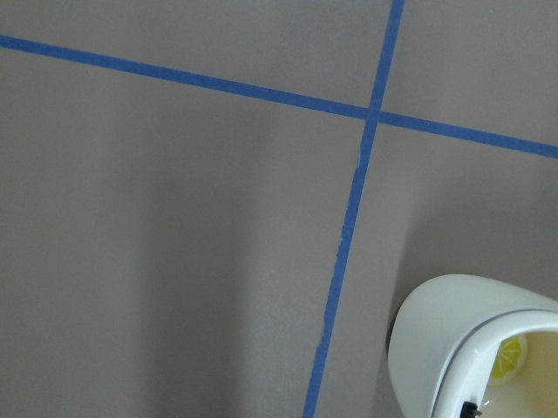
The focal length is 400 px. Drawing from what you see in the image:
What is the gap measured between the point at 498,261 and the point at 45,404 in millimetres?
424

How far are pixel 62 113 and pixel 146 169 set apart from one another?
8.7 centimetres

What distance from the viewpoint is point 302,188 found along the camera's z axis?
0.348 metres

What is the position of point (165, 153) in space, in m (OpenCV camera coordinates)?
(-0.099, -0.047, 0.349)

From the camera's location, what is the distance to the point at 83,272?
35.8cm

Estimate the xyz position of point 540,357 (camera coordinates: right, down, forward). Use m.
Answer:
(0.212, 0.122, 0.327)

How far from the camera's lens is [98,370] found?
1.190 feet

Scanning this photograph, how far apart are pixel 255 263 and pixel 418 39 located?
0.770 feet

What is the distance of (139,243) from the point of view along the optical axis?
1.163 feet

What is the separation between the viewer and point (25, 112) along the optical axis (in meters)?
0.350

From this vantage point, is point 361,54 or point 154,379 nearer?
point 361,54

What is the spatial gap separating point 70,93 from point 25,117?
0.045 metres

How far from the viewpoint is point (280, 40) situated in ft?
1.117

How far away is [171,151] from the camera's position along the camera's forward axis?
34.9cm

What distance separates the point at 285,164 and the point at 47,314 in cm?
25.2

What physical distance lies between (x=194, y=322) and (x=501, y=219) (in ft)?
0.922

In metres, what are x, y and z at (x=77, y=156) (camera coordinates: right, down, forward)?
(-0.177, -0.045, 0.351)

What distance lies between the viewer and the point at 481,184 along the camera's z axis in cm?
34.3

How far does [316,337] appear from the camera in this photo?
1.165ft
